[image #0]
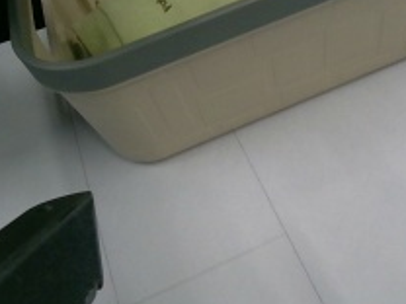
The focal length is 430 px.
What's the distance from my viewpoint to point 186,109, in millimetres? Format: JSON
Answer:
{"result_mm": 226}
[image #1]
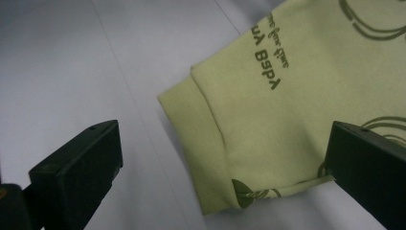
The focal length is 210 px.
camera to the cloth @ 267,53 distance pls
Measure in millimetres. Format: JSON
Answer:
{"result_mm": 111}
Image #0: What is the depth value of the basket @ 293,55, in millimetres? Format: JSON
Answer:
{"result_mm": 218}
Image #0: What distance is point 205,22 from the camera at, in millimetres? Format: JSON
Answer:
{"result_mm": 184}
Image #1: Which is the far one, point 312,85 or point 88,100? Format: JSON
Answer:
{"result": "point 88,100"}
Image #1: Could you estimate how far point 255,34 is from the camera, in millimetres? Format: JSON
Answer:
{"result_mm": 112}
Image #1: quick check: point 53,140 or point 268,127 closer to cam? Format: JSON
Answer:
{"result": "point 268,127"}
